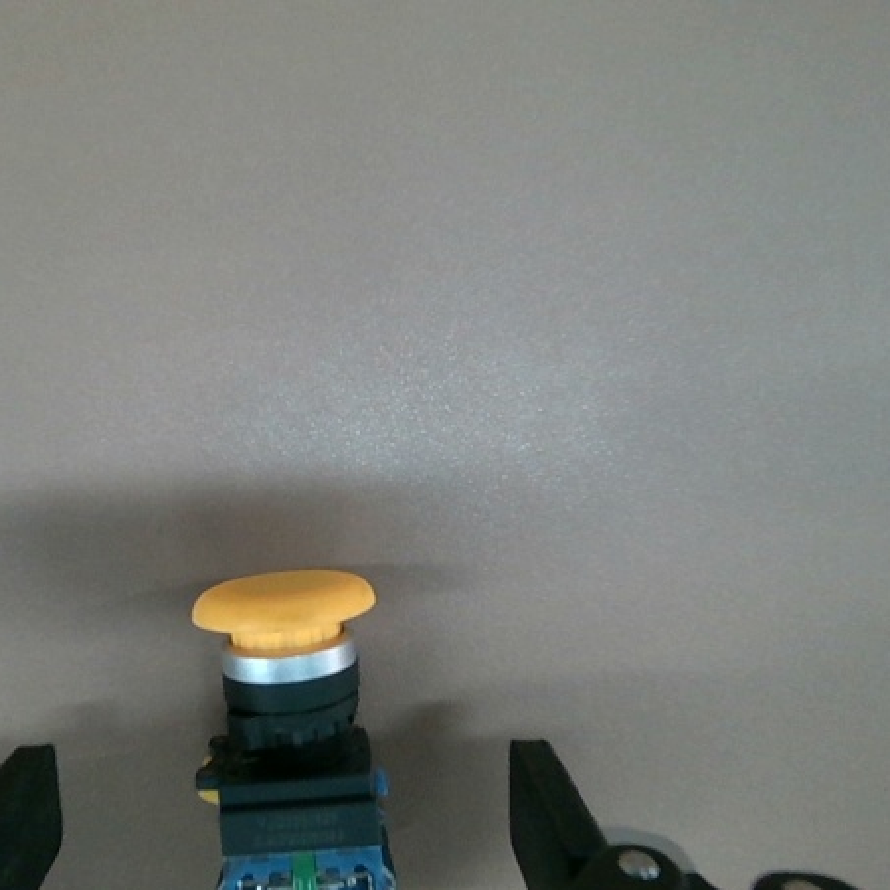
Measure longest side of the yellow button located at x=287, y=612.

~3.8 centimetres

